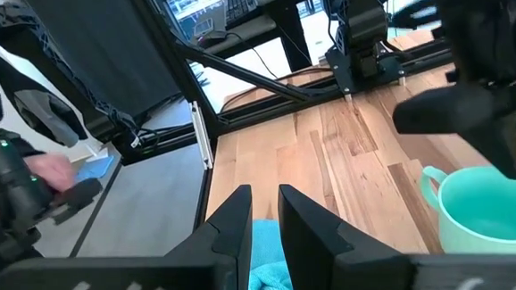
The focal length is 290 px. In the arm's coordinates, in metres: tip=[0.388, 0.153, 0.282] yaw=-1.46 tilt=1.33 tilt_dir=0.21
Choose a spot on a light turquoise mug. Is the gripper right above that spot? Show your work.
Light turquoise mug: at (489, 212)
Spot straight below the gripper: below the image
Error right in the image ≈ 0.181 m
Error up in the image ≈ 0.142 m
Image right, in the arm's axes = (cos(yaw), sin(yaw)) = (cos(-1.46), sin(-1.46)) = (0.111, -0.994)
Image up, in the arm's axes = (-sin(yaw), cos(yaw)) = (0.994, 0.111)
Move = error right × image right + error up × image up = 0.181 × (0.111, -0.994) + 0.142 × (0.994, 0.111) = (0.161, -0.164) m
Target = tip + move = (0.388, 0.153) + (0.161, -0.164) = (0.549, -0.011) m
Distance to move = √(0.161² + (-0.164)²) = 0.230 m
Lined up (within 0.02 m)? 0.230 ≥ 0.02, so no
